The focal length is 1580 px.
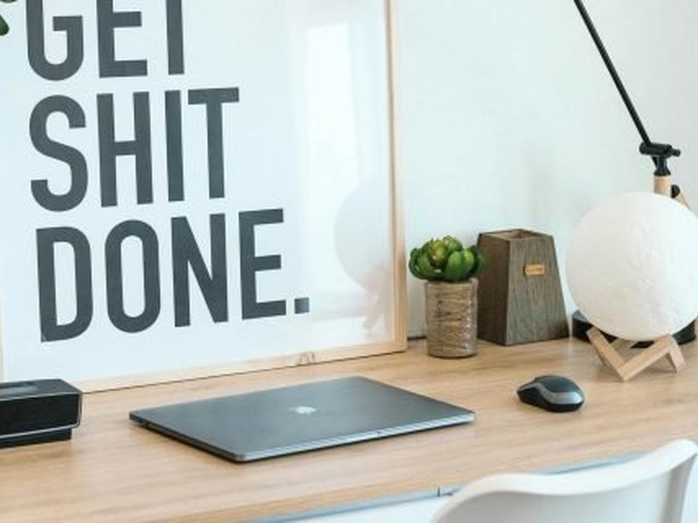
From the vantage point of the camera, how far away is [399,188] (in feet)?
7.78

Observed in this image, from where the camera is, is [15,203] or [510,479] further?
[15,203]

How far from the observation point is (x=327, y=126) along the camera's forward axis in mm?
2310

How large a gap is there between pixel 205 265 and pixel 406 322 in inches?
13.9

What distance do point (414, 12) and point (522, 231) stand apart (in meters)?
0.39

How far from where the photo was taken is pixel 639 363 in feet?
7.28

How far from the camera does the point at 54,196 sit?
2100 mm

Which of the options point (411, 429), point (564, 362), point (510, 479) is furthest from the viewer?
point (564, 362)

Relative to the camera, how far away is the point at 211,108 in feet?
7.24

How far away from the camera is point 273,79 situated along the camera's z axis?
225 cm

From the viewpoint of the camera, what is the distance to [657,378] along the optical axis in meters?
2.24

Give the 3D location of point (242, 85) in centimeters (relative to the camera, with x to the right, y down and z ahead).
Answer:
(-15, -25, 223)

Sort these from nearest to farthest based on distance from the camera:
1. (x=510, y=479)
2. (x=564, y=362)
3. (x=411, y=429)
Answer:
(x=510, y=479)
(x=411, y=429)
(x=564, y=362)

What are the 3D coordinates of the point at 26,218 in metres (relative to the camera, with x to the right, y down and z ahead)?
(-0.43, -0.06, 2.08)

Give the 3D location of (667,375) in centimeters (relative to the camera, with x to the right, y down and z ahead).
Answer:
(45, 16, 225)

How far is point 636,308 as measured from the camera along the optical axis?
2207 millimetres

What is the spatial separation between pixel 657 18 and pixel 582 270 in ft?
1.90

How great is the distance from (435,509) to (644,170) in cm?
103

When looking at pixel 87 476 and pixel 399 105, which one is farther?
pixel 399 105

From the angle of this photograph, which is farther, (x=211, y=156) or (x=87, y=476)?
(x=211, y=156)

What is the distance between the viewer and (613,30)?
8.48 ft

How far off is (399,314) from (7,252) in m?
0.62

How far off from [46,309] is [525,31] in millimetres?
898
